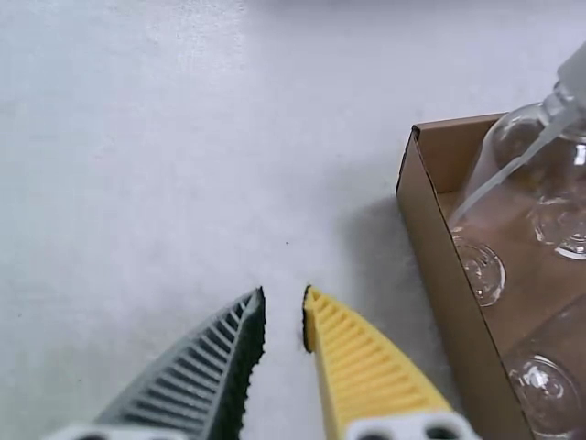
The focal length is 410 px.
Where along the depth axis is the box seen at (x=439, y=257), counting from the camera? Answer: 17.6 cm.
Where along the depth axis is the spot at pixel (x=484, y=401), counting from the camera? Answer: 15.1 cm.
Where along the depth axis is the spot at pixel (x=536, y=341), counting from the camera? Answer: 18.3 cm.
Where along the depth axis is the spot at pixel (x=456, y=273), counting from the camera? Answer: 16.1 cm.
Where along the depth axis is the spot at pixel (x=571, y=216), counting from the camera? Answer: 21.2 cm.
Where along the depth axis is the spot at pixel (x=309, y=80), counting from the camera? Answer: 28.2 cm.
